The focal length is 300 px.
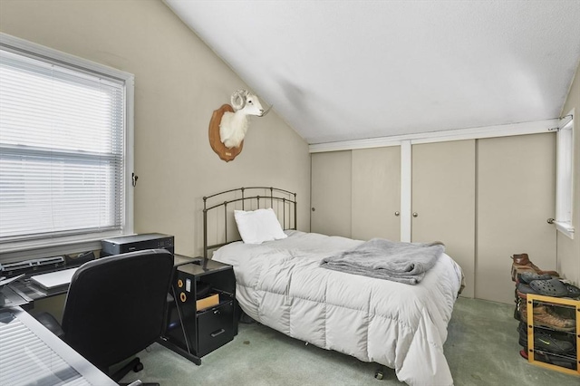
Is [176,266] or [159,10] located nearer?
[176,266]

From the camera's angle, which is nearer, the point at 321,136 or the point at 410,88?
the point at 410,88

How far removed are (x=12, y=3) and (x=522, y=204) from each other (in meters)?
4.72

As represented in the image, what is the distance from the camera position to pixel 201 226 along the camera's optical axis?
315 cm

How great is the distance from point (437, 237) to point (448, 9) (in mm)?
2577

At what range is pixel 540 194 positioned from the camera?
3242 mm

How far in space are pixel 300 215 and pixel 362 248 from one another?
194 centimetres

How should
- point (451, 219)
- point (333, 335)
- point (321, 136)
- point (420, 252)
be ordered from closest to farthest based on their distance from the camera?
point (333, 335) → point (420, 252) → point (451, 219) → point (321, 136)

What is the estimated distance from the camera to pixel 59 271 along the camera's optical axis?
1.94 m

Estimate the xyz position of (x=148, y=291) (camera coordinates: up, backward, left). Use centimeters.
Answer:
(-52, -161, 75)

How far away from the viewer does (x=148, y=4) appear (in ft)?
8.77

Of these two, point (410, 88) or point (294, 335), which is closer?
point (294, 335)

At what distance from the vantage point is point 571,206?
8.41ft

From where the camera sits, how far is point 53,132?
6.90 ft

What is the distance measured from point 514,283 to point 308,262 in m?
2.52

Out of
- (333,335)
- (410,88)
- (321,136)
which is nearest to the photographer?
(333,335)

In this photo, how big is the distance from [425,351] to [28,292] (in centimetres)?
222

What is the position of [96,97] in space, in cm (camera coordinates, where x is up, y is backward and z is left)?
(74, -234, 149)

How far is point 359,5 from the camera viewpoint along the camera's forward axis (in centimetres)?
236

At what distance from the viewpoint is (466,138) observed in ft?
11.8

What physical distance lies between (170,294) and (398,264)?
171 cm

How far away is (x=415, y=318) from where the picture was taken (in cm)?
182

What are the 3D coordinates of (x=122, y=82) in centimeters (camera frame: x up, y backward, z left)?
(90, -246, 136)
